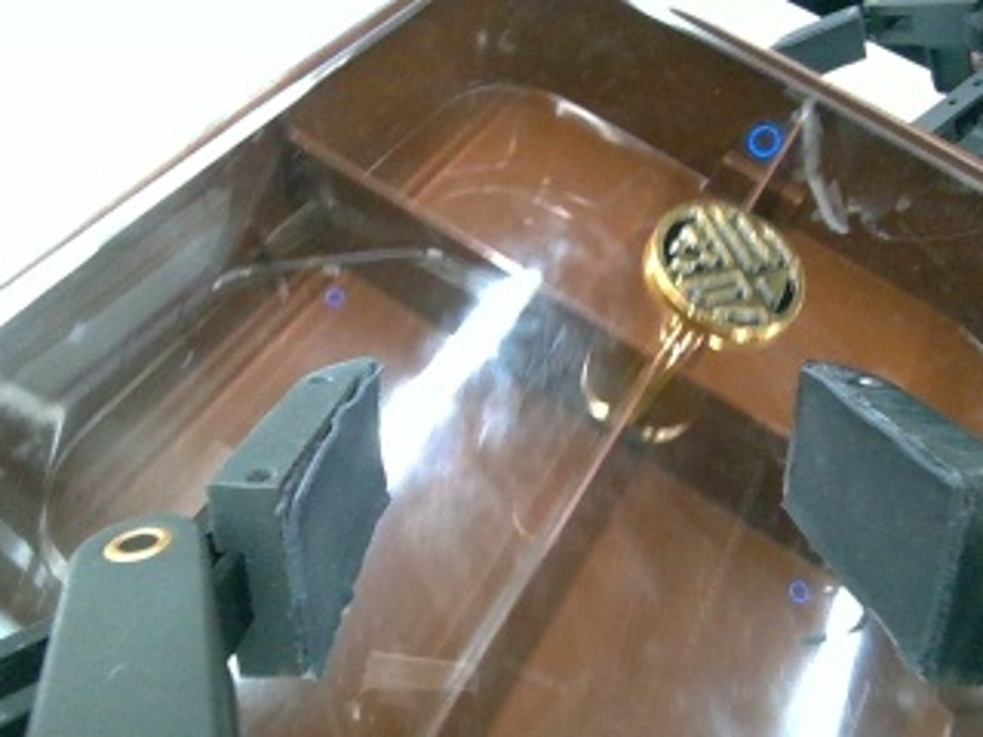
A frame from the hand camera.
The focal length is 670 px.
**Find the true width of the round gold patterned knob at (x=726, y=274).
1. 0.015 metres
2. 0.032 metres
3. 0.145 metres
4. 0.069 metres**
2

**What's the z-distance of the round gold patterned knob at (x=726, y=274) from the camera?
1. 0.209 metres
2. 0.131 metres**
2

